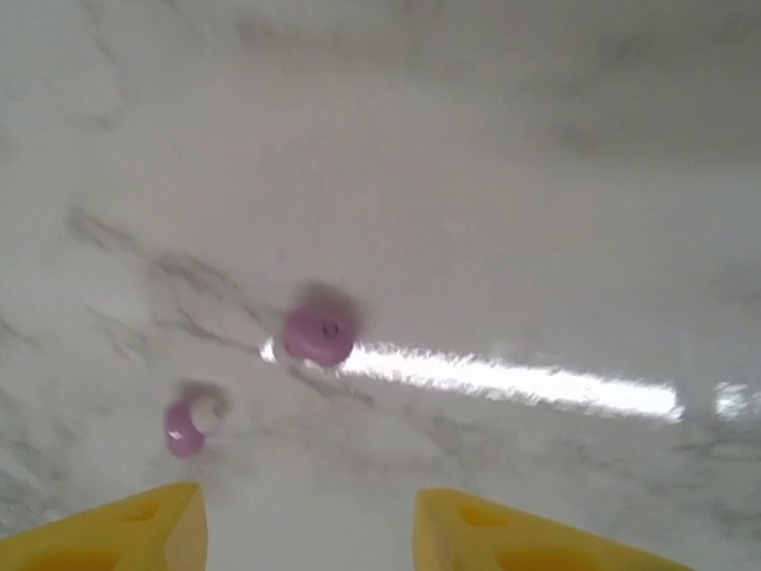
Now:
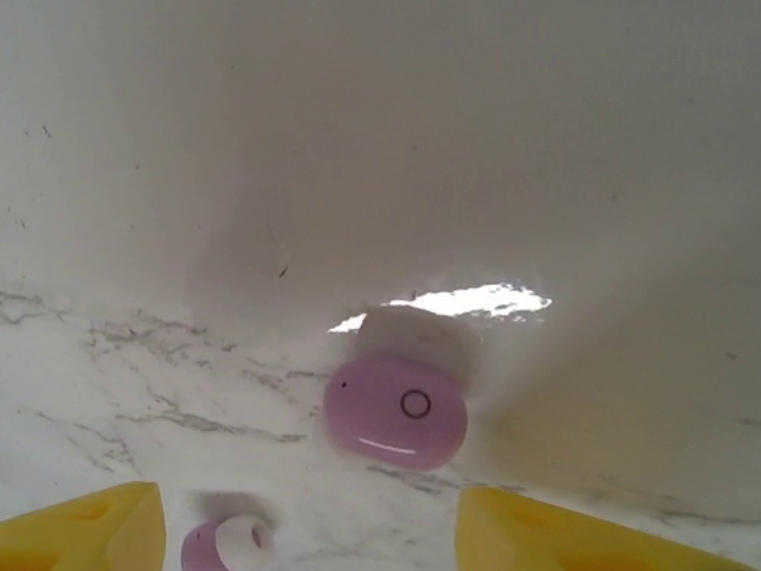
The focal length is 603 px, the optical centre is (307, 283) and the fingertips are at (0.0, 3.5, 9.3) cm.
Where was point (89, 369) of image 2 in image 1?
[141, 285]
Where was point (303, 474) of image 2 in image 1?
[254, 375]
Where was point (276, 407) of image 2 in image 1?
[252, 329]
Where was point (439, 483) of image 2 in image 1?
[331, 390]
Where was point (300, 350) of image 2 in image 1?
[275, 298]
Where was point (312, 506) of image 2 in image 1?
[253, 397]
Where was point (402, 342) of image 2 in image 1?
[330, 303]
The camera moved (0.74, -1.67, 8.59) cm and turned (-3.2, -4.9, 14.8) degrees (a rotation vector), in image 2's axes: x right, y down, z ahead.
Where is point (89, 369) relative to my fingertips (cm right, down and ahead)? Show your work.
Same point in image 1: (141, 285)
Lens distortion: small
With the camera's turn undone = (141, 285) rotated by (3.2, 4.9, -14.8) degrees = (196, 287)
Parallax in x = 196 − 89 = 107 px
Pixels from centre = 196 − 307 = -111 px
Depth = (focal length × move right − pixels from centre × move ahead) ÷ parallax = (603 × 0.74 − (-111) × 8.59) ÷ 107 = (446.22 − (-953.49)) ÷ 107 = 1399.71 ÷ 107 = 13.1 cm
Right of the camera = (x − centre x) × depth ÷ focal length = (89 − 307) × 13.1 ÷ 603 = -4.7 cm
Down from the camera = (y − centre y) × depth ÷ focal length = (369 − 283) × 13.1 ÷ 603 = 1.9 cm
From the fingertips = (right, down, depth) − fingertips = (-4.7, 1.9, 13.1) − (0.0, 3.5, 9.3) = (-4.7, -1.6, 3.8) cm
Between the fingers? no
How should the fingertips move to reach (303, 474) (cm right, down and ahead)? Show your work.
Same point in image 1: (254, 375)
Lens distortion: small
With the camera's turn undone = (254, 375) rotated by (3.2, 4.9, -14.8) degrees = (326, 345)
Parallax in y = 345 − 474 = -129 px
Pixels from centre = 345 − 283 = 62 px
Depth = (focal length × move down − pixels from centre × move ahead) ÷ parallax = (603 × (-1.67) − 62 × 8.59) ÷ (-129) = (-1007.01 − 532.58) ÷ (-129) = -1539.59 ÷ (-129) = 11.9 cm
Right of the camera = (x − centre x) × depth ÷ focal length = (303 − 307) × 11.9 ÷ 603 = -0.1 cm
Down from the camera = (y − centre y) × depth ÷ focal length = (474 − 283) × 11.9 ÷ 603 = 3.8 cm
From the fingertips = (right, down, depth) − fingertips = (-0.1, 3.8, 11.9) − (0.0, 3.5, 9.3) = (-0.1, 0.3, 2.6) cm
Between the fingers? no
